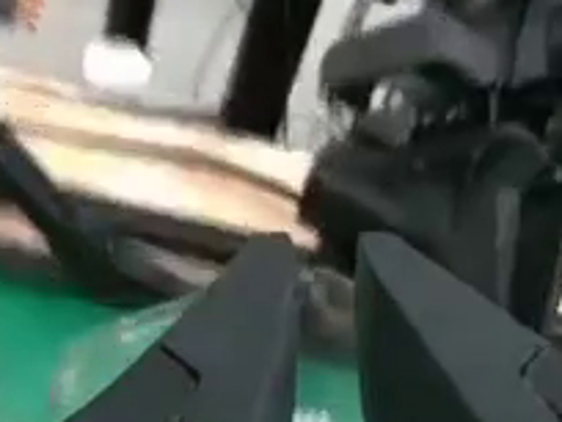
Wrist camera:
The distance from the camera to the surface at (114, 249) is 50cm.
The 3D distance between the surface at (174, 260) and the surface at (61, 122) comes to 14cm.
From the lens, the surface at (210, 222) is about 56cm away.
